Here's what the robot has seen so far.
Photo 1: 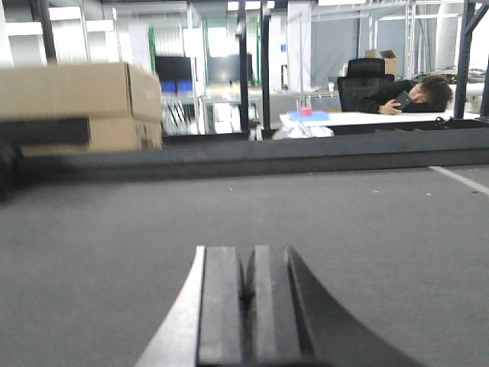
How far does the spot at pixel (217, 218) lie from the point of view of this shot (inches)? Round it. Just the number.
26
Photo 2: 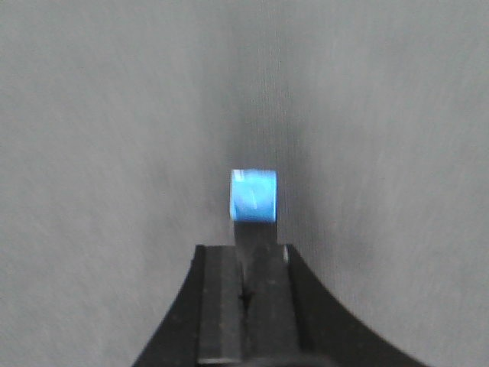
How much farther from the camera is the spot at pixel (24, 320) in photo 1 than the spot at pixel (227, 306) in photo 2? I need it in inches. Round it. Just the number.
12
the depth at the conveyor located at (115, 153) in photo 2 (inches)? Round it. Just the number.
12
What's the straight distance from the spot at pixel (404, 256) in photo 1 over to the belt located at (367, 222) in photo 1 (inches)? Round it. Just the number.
5
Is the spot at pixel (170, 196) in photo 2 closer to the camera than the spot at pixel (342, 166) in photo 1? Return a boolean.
True
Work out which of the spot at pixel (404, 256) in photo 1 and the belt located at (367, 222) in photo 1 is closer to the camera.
spot at pixel (404, 256) in photo 1
